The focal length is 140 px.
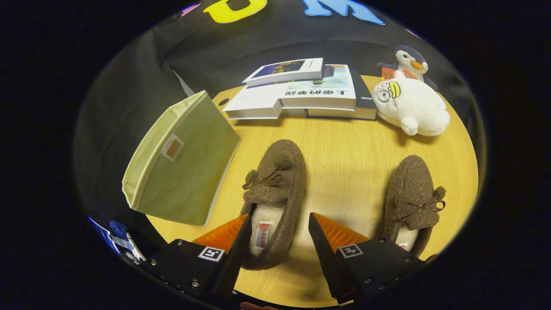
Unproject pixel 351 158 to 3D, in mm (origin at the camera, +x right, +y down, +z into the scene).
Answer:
(131, -5, 239)

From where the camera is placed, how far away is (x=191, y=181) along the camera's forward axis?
221 millimetres

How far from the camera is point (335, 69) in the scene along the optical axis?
0.316m

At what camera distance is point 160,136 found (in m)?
0.280

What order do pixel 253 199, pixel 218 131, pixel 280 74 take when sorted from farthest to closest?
1. pixel 280 74
2. pixel 218 131
3. pixel 253 199

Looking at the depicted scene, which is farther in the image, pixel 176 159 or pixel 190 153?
pixel 190 153

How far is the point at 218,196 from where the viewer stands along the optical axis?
0.942 feet

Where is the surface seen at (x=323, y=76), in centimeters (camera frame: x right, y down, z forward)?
(11.4, -25.6, 29.9)

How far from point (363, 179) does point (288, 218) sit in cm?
14.9

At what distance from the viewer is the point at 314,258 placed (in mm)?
163

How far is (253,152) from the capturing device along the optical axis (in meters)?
0.325

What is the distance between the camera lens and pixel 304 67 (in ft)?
1.001

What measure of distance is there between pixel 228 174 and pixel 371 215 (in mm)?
306

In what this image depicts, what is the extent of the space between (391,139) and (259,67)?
0.643 metres

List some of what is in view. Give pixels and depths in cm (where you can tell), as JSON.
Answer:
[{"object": "white plush toy", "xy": [411, 107]}, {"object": "penguin toy", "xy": [411, 62]}, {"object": "desk", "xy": [344, 151], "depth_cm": 25.1}, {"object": "storage box", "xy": [181, 161], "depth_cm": 19.6}]

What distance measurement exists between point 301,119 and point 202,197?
30.7cm

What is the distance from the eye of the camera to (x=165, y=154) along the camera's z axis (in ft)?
0.544

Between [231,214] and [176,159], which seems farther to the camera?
[231,214]
